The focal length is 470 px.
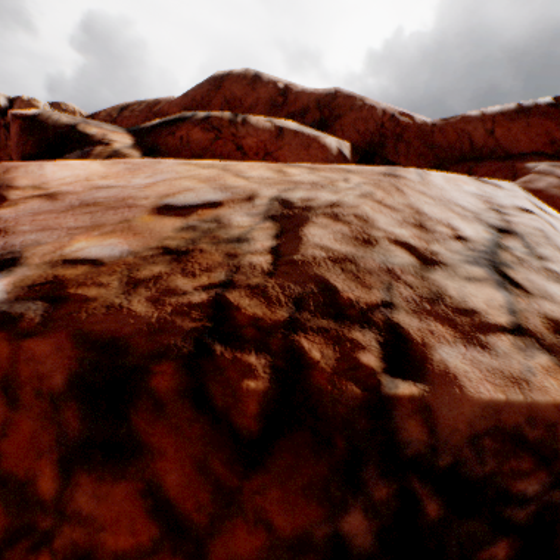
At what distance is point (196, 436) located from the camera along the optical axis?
2.02 metres

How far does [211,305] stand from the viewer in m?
2.64

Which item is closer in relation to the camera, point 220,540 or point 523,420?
point 220,540

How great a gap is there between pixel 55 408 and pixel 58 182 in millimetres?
3202

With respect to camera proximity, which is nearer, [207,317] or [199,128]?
[207,317]

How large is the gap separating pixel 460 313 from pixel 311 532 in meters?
1.73

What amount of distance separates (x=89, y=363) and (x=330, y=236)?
1972 mm

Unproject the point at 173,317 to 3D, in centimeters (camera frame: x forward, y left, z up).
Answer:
(253, 57, -21)

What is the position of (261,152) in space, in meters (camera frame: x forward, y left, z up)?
(14.76, 0.53, 3.78)

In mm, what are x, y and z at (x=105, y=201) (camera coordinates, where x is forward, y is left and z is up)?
(4290, 1533, 673)

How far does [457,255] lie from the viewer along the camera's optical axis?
3.73 metres

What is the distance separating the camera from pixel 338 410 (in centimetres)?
220

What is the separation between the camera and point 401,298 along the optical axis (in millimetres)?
3034

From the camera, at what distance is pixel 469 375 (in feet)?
8.29

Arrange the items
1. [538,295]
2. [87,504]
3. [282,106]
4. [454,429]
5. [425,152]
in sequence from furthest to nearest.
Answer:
[282,106], [425,152], [538,295], [454,429], [87,504]

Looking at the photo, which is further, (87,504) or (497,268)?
(497,268)

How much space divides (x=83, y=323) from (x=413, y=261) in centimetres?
228

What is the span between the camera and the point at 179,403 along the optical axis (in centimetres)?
205

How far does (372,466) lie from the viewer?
2.15 meters

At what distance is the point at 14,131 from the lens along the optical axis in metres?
16.2

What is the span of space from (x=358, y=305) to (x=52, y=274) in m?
1.93

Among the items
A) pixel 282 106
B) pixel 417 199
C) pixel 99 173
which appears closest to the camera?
pixel 417 199

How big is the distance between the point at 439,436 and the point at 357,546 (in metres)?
0.67
